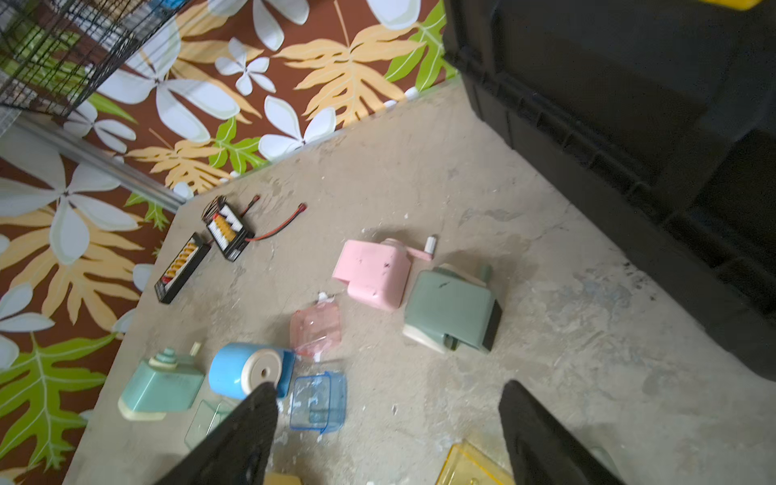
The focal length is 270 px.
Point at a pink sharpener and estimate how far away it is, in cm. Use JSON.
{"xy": [373, 266], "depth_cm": 30.9}
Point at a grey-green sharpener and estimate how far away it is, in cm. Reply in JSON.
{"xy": [454, 310], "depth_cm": 24.6}
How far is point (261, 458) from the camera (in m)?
0.085
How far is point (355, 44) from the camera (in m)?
0.459
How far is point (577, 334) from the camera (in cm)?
24.6
